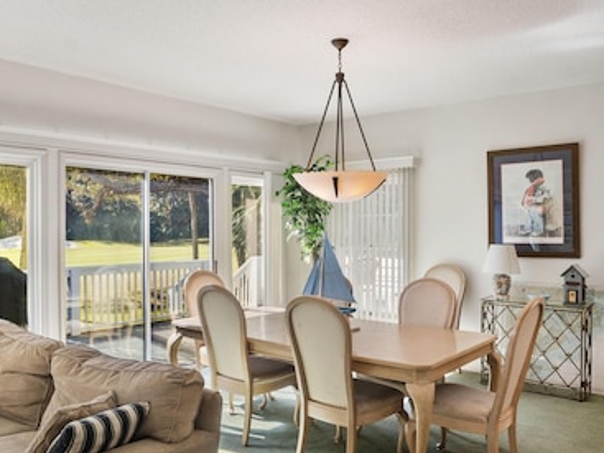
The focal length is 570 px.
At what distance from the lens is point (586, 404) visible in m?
4.53

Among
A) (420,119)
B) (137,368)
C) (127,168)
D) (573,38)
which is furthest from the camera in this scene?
(420,119)

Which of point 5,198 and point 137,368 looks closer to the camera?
point 137,368

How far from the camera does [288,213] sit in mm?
6095

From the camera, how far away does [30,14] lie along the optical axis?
310 cm

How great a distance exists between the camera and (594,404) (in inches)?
179

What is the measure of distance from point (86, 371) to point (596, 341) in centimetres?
413

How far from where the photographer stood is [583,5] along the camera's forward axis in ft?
10.5

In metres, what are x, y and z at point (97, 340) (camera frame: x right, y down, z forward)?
(-1.71, 0.95, 4.63)

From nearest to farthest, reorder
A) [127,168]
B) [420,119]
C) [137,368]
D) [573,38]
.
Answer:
[137,368]
[573,38]
[127,168]
[420,119]

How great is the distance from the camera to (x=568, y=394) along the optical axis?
4701 millimetres

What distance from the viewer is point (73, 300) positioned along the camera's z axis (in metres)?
4.41

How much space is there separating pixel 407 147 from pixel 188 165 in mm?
2175

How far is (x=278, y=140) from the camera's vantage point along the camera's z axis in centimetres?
634

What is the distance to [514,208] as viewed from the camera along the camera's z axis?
205 inches

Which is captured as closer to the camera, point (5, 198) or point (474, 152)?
point (5, 198)

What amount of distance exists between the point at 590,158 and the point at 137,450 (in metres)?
4.36

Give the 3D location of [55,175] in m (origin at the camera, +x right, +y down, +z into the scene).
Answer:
(-1.87, -0.39, 4.19)

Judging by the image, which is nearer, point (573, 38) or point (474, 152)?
point (573, 38)

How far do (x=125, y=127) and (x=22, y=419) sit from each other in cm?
273

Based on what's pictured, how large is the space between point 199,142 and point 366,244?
2.03 m

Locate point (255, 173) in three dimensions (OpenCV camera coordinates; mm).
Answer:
(-497, -553, 6023)

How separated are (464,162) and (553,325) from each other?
5.34 feet
